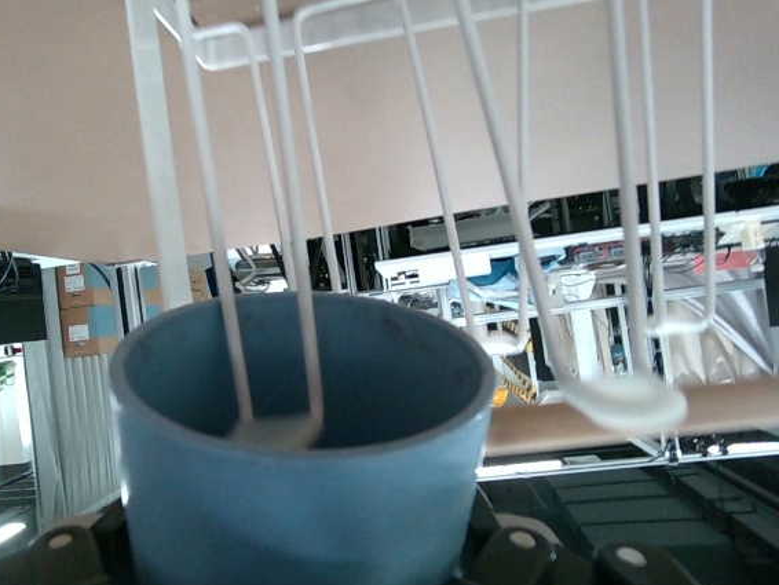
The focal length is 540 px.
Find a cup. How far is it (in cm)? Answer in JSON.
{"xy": [296, 520], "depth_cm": 7.3}
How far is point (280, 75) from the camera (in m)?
0.172
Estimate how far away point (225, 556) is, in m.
0.077
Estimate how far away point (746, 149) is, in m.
0.607
